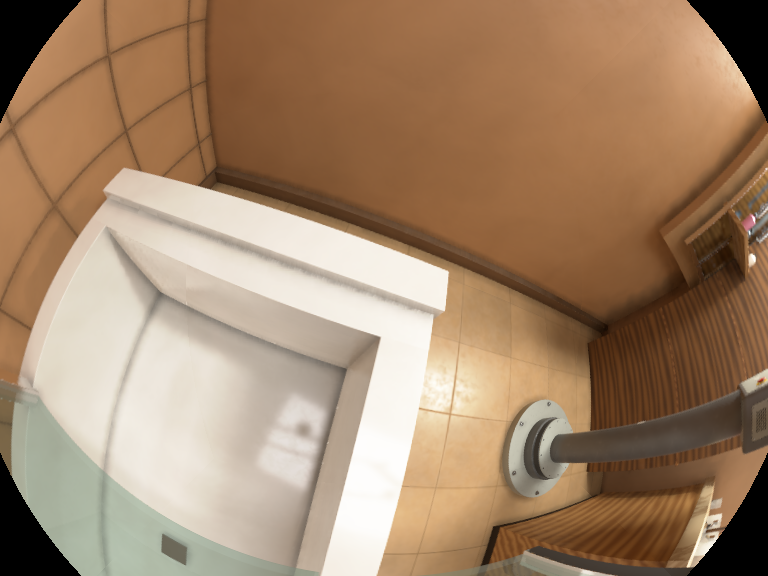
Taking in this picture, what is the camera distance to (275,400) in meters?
0.68

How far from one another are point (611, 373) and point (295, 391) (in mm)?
1862

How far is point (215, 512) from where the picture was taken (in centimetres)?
43.2

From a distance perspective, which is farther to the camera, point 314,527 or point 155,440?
point 155,440

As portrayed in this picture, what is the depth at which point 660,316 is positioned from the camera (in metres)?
0.86

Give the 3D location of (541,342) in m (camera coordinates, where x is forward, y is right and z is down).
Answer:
(1.274, 0.938, 0.325)

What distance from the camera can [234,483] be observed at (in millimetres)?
510

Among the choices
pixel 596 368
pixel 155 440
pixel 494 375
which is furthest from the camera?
pixel 596 368

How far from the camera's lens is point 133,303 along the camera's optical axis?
53.8 cm

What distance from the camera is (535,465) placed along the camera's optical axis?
0.80 metres

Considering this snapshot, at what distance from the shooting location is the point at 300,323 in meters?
0.51

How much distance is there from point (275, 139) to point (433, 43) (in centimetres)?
75.7

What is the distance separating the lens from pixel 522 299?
4.513 ft

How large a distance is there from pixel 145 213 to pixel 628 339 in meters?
2.36

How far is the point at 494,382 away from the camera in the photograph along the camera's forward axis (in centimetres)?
106.7

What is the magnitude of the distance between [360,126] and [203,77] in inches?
30.42

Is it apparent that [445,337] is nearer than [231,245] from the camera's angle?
No

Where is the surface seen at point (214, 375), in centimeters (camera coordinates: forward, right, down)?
(64.8, -54.5, 28.1)

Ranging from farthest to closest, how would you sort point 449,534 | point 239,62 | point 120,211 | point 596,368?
point 596,368, point 449,534, point 239,62, point 120,211

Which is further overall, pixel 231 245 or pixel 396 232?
pixel 396 232

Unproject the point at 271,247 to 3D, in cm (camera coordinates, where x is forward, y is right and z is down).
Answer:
(44.2, -21.4, -7.7)

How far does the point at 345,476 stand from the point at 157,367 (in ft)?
2.45

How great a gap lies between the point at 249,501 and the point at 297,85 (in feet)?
4.67
